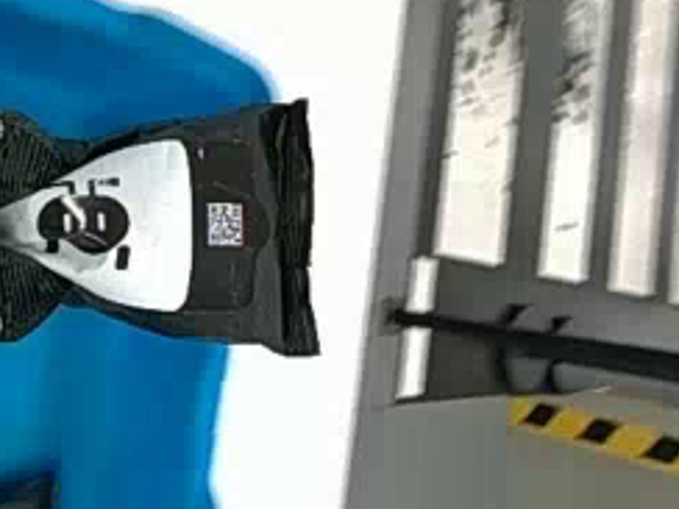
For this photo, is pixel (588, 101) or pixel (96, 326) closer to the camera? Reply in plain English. The closer one is pixel (96, 326).
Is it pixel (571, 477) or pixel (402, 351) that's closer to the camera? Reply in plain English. Pixel (402, 351) is in front.
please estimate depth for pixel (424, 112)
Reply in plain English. 1.8m, roughly.
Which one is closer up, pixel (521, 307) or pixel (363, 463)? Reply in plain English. Pixel (363, 463), it seems.
